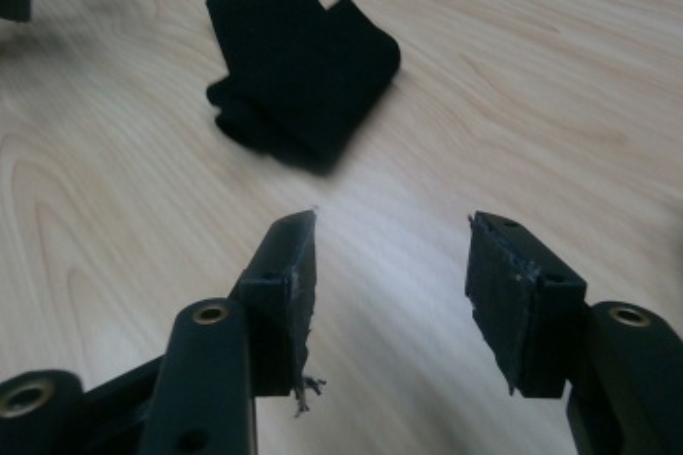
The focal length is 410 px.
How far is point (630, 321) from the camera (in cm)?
6.9
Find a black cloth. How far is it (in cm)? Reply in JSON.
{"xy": [312, 59], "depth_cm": 20.6}
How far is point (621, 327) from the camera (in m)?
0.07
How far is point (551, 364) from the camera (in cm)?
7.6
